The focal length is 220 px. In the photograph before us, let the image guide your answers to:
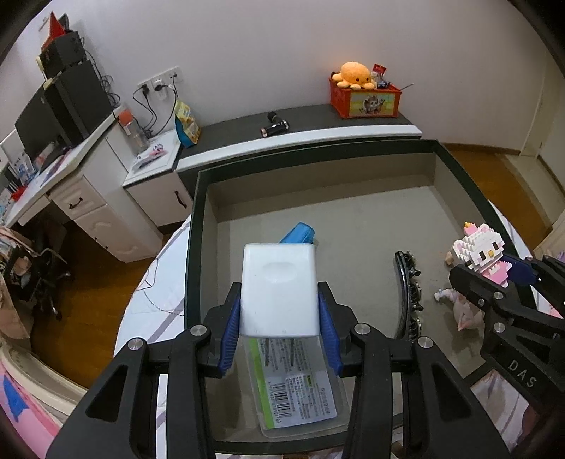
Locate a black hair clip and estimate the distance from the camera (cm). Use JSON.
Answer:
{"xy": [410, 293], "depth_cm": 14.7}

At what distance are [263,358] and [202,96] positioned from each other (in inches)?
45.69

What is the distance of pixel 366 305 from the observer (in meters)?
0.160

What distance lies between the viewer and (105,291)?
1007 mm

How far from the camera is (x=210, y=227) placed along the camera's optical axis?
0.201 meters

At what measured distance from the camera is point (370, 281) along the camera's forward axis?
171 mm

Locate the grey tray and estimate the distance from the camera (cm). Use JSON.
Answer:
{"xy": [198, 226], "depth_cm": 17.3}

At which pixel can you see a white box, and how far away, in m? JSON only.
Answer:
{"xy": [278, 290], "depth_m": 0.102}

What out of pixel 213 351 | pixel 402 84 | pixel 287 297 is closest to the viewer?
pixel 213 351

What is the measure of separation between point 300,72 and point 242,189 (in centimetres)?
101.5

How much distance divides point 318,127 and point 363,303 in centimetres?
88.8

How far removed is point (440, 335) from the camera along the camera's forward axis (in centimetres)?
13.1

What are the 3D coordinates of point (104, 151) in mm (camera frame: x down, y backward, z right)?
(-359, -695, -770)

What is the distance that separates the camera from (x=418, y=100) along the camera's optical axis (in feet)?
3.257

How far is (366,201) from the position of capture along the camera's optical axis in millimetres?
221

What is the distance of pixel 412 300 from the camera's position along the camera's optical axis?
144mm

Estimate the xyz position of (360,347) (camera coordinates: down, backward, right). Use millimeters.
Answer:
(42, -68, 31)

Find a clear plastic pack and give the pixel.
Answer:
[300, 385]

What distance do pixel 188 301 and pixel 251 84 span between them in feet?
3.625

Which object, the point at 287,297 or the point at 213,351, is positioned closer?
the point at 213,351

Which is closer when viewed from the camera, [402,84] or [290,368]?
[290,368]
